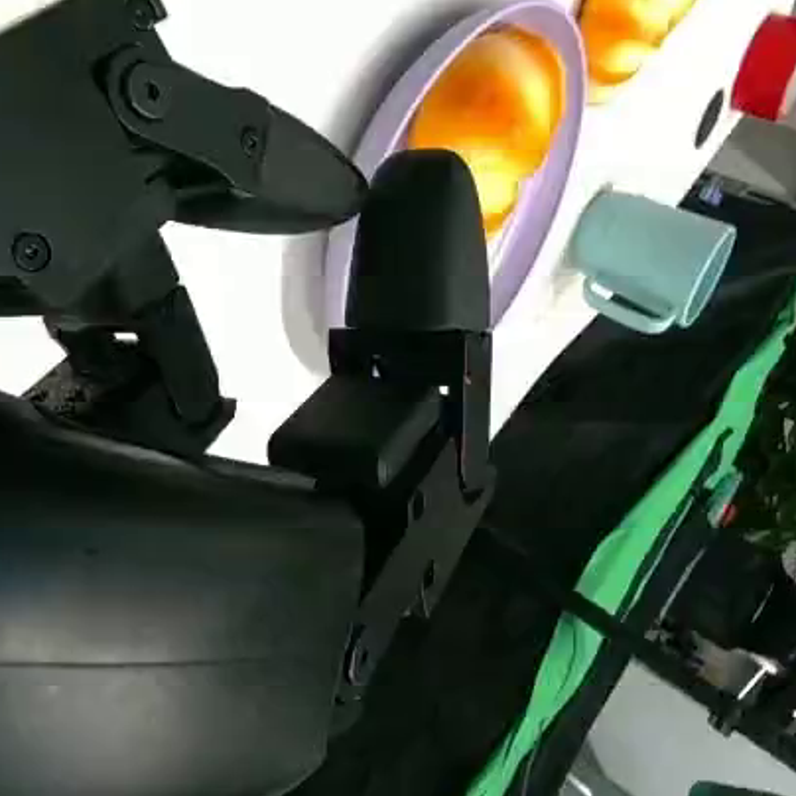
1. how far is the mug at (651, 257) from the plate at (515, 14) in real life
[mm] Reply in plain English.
The direct distance between the plate at (515, 14) and the mug at (651, 257) works out to 262 mm.
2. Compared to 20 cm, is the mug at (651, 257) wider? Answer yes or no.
no
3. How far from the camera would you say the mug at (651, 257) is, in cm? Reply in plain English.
Measured from the camera, the mug at (651, 257) is 53.1 cm away.
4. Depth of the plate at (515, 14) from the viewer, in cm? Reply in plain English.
The distance from the camera to the plate at (515, 14) is 31.7 cm.
